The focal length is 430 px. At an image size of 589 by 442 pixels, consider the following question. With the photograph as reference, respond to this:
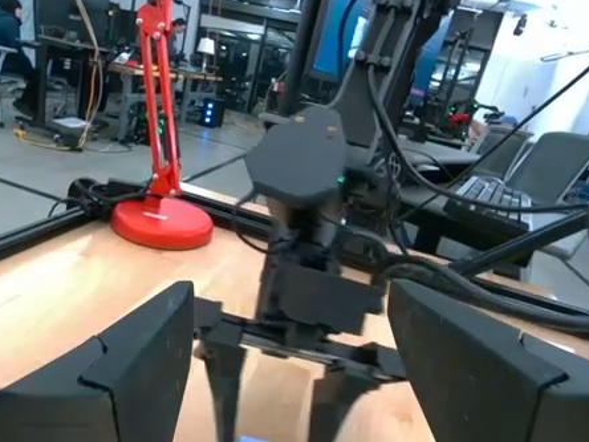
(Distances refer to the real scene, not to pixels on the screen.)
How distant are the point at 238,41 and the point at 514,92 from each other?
10.722 feet

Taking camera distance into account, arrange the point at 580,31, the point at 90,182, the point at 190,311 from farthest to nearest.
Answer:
the point at 580,31 → the point at 90,182 → the point at 190,311

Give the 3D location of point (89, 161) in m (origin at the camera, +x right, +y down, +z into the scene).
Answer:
(-1.813, -0.528, 3.626)

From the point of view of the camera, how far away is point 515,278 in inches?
31.28

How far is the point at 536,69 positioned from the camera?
5083 millimetres

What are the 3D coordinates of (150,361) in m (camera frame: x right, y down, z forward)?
(-0.025, 0.024, 0.071)

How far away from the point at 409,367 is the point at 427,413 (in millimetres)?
10

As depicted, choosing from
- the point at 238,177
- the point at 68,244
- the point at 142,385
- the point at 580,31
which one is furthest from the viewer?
the point at 580,31

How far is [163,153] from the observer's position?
0.599 meters

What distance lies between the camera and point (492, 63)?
507.4 cm

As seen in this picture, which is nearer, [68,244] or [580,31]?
[68,244]

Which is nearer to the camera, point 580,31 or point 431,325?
point 431,325

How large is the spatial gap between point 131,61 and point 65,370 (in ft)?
16.540

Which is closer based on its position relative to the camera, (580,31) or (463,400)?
(463,400)

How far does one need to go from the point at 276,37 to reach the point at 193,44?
1029 millimetres

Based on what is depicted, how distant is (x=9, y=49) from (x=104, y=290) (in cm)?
475.1

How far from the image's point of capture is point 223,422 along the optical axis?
0.900ft

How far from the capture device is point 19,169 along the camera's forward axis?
3.042 metres

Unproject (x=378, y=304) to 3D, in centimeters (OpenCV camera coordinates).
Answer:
(5.1, 5.1, 27.1)

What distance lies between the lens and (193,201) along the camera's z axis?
74.3 cm

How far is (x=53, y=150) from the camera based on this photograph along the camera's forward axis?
12.031 feet

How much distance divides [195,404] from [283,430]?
70 millimetres

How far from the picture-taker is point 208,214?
2.291 feet
